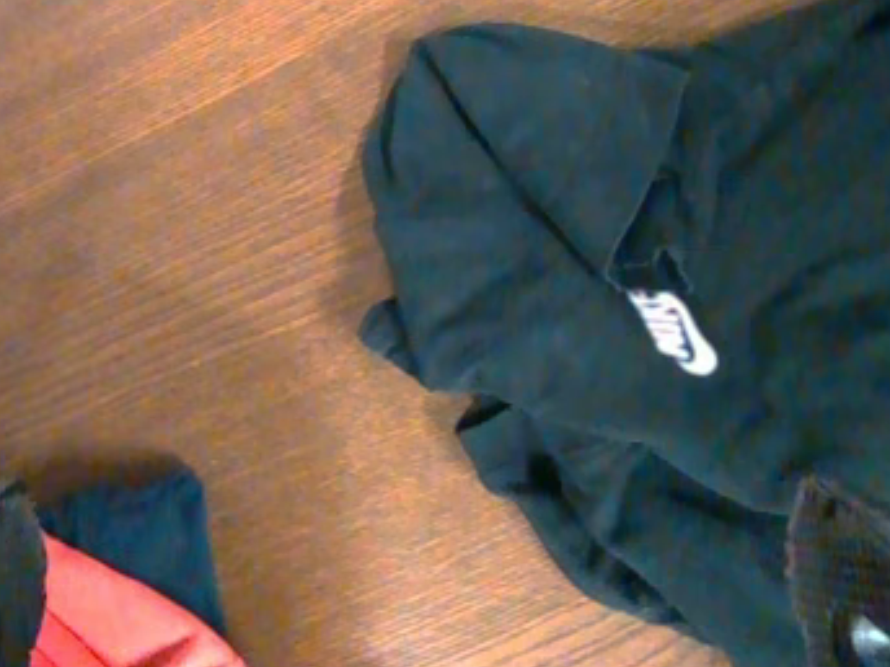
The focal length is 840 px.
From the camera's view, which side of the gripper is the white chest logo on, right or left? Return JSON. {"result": "right"}
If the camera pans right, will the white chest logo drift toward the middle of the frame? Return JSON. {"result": "yes"}
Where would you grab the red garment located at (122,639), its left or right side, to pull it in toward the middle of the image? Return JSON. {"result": "right"}
